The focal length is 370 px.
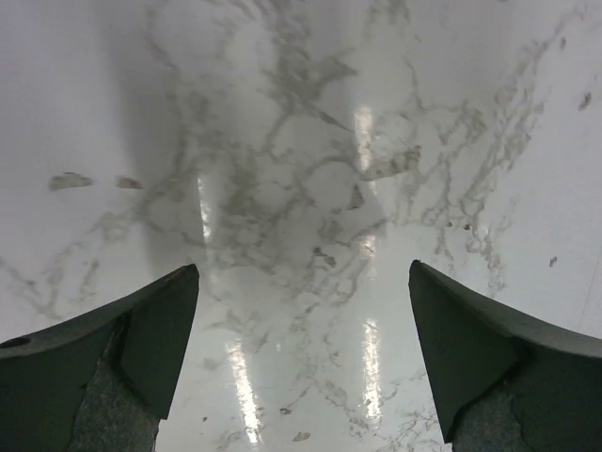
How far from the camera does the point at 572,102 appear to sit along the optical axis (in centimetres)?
15.3

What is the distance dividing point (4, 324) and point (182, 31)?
146 mm

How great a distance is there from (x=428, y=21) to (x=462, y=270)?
11.3 cm

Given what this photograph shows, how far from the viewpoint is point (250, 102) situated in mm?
136

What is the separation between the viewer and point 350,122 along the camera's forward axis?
14.4cm

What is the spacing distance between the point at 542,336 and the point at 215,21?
0.131 meters

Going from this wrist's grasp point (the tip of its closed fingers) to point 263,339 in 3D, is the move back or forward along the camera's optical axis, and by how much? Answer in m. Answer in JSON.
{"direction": "forward", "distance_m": 0.033}

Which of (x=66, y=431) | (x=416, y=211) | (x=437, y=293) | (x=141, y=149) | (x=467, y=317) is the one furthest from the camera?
(x=416, y=211)

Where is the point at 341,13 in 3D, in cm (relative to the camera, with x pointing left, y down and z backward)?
(-1.2, -7.5, -12.8)

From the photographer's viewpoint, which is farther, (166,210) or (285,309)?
(285,309)

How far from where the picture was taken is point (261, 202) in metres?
0.153

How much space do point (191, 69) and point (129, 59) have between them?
21 mm

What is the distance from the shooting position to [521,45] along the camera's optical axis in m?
0.141

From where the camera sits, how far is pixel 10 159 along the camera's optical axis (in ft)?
0.435

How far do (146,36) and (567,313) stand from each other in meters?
0.243

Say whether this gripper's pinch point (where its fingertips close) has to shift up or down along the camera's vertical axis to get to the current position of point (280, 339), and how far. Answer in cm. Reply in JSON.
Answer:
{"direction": "down", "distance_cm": 3.7}

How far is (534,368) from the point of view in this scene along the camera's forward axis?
67mm

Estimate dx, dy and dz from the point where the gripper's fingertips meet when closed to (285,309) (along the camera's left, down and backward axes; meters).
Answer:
(0.008, 0.021, -0.027)

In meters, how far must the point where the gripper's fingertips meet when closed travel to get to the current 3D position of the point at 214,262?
0.040

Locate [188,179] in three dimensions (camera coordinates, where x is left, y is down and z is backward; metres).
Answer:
(0.046, -0.019, -0.145)

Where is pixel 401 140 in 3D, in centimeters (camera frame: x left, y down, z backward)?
(-3.9, -3.5, -15.0)

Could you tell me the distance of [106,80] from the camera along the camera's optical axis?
4.97 inches

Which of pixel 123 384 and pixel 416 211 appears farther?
pixel 416 211

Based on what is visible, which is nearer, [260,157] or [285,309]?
[260,157]

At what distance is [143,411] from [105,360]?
0.028m

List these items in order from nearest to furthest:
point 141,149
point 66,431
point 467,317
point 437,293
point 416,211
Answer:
point 66,431 → point 467,317 → point 437,293 → point 141,149 → point 416,211

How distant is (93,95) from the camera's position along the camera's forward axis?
0.128 meters
